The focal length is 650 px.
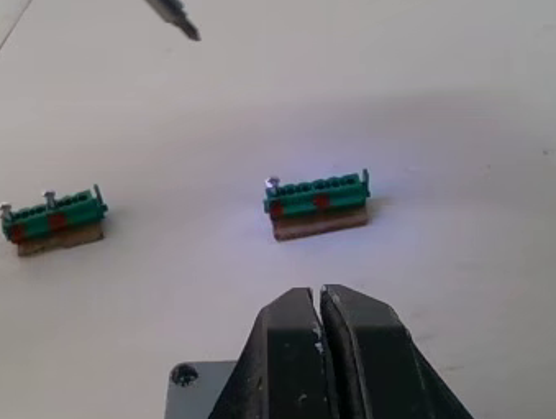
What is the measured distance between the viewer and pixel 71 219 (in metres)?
0.302

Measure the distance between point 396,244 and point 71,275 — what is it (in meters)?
0.146

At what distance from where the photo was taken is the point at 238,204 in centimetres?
31.1

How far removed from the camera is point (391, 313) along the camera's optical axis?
0.080m

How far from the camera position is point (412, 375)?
6.9 centimetres

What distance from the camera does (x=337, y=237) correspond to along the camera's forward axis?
290mm

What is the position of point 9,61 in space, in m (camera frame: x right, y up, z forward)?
(-0.183, 0.100, 0.438)

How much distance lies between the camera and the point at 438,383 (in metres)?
0.072

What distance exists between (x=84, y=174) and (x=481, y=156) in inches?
7.97

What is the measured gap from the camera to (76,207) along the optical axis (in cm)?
30.0

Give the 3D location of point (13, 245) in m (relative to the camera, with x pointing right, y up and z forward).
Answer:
(-0.128, -0.017, 0.306)

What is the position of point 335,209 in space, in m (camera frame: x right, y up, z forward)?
(0.026, 0.000, 0.295)

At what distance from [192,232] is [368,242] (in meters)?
0.081

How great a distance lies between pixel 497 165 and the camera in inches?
12.41

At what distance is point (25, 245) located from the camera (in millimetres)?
303

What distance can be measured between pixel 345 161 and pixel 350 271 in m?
0.071
